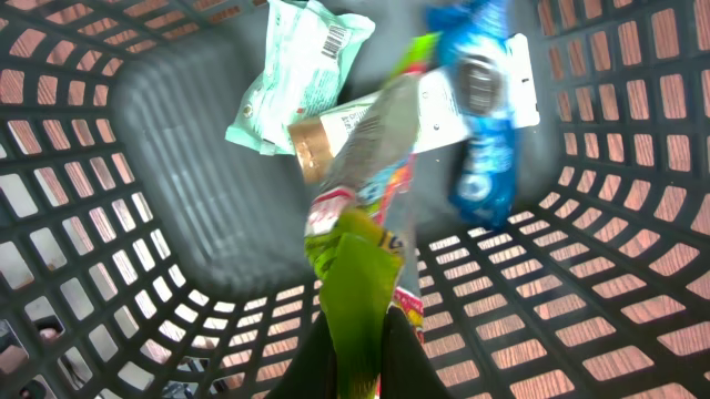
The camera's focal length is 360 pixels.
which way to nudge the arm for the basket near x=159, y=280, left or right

Confirmed: left.

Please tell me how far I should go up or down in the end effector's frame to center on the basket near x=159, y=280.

In the gripper's frame, the vertical correction needed to align with the basket near x=159, y=280 is 11.7 cm down.

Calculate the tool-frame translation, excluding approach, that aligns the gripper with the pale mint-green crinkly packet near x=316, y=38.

It's 2.9 cm left and 6.3 cm up in the gripper's frame.

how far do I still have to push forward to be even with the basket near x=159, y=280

16.5 cm or so.

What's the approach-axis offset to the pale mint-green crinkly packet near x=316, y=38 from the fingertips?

Looks like 22.1 cm.

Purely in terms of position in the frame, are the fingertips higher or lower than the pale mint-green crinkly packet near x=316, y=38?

In the frame, the fingertips appear lower than the pale mint-green crinkly packet near x=316, y=38.

